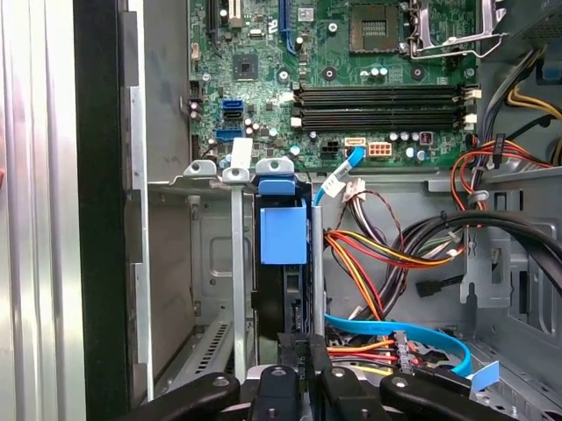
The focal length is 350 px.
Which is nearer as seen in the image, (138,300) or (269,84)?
(138,300)

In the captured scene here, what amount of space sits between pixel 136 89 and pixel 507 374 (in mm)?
287

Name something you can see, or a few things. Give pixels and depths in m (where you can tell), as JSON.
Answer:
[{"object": "disk", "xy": [283, 235], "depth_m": 0.159}, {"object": "light blue ribbon cable", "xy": [392, 327]}]

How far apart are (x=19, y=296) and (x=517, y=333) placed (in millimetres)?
422

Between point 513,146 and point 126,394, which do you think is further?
point 513,146

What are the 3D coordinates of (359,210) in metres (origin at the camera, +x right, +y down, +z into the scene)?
(0.065, -0.003, 0.286)

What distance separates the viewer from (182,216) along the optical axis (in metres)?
0.284

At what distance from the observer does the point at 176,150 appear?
27.2 centimetres

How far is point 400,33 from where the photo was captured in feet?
0.955

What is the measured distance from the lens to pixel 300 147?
0.296m

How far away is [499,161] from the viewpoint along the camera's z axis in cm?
25.6

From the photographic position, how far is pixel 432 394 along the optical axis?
98 mm

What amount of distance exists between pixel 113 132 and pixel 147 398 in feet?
0.382

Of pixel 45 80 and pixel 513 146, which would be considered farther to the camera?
pixel 45 80

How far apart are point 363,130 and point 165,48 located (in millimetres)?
167

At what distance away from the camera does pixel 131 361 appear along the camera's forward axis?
14.9 centimetres

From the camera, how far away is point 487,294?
25.5 centimetres

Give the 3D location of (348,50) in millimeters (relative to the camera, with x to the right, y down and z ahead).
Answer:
(57, -140, 293)
